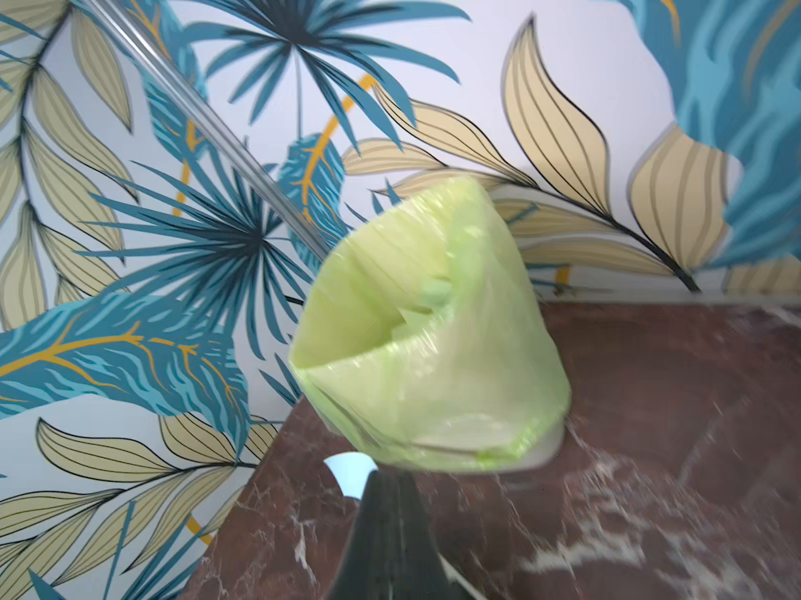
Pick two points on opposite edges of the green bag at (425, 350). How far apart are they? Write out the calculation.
Physical size ≈ 28.7 cm
Edge pixels: (363, 226), (485, 469)
Size in the image = √((485 - 363)² + (469 - 226)²) = 272 px
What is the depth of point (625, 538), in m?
0.311
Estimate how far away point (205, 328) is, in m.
0.671
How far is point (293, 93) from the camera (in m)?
0.520
